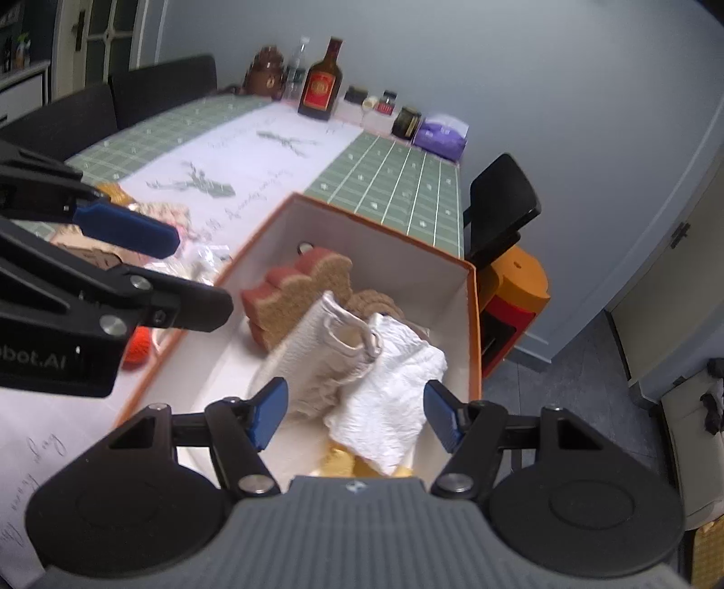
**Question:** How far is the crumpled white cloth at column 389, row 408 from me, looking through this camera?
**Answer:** 279 millimetres.

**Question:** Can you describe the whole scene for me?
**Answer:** A black robot gripper with blue pads is held over an open, white-lined box that contains pale cloths and some brown and reddish items. The box is on a table with a green and white covering, with bottles and jars at the far end. Around it are dark chairs, a grey wall and a dark tiled floor.

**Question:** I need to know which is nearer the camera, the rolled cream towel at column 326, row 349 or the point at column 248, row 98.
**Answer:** The rolled cream towel at column 326, row 349 is closest.

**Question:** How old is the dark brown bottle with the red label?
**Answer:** The photo doesn't show how old the bottle is.

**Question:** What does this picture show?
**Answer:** It shows a robot gripper in front of an open box with cloths and other soft-looking items inside, on a table in a room with grey walls.

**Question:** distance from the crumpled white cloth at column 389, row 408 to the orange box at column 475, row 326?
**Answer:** roughly 105 millimetres

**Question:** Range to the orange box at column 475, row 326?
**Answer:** Looks like 292 millimetres.

